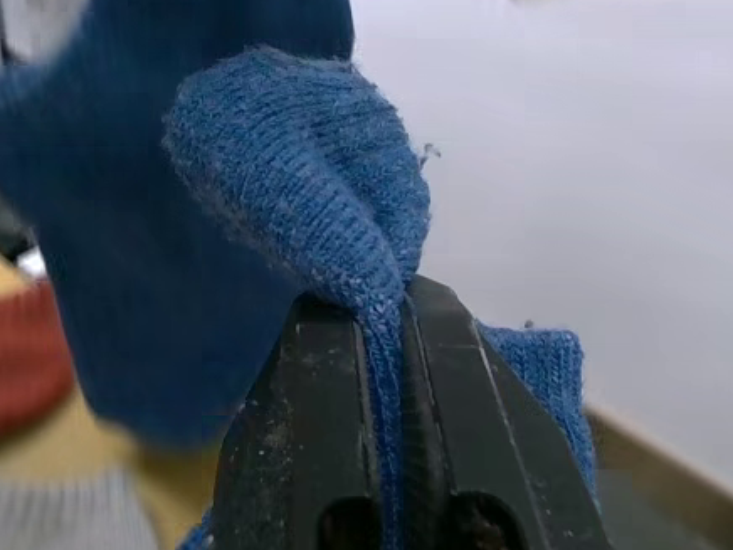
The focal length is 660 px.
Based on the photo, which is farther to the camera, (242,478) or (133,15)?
(133,15)

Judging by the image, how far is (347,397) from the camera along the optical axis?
68mm

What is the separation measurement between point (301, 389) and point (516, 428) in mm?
22

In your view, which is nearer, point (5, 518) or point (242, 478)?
point (242, 478)

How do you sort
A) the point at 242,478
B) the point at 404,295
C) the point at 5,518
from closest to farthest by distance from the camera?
the point at 242,478
the point at 404,295
the point at 5,518

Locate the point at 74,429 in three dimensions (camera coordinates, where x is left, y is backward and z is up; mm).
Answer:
(102, -225, -54)

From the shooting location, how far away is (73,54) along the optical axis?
11.6 centimetres

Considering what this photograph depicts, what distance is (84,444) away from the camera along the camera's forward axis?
0.725 feet

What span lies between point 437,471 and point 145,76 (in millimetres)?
89

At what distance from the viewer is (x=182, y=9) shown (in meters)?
0.11

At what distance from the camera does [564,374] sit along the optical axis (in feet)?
0.37

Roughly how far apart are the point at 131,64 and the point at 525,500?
3.83 inches

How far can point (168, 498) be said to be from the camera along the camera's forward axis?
0.21 metres

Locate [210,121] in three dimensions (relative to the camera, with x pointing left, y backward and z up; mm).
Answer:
(23, -96, 23)

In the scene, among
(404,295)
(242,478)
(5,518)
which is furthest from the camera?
(5,518)

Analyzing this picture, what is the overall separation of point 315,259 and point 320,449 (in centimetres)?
2.8

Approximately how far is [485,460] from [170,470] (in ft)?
0.58

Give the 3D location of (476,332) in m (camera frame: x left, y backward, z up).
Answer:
(-0.013, -0.079, -0.007)

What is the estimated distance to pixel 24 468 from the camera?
210mm

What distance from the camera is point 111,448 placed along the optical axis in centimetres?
22.1

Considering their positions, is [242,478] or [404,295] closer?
[242,478]

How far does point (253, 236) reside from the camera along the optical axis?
0.09m

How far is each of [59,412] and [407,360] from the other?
0.19m
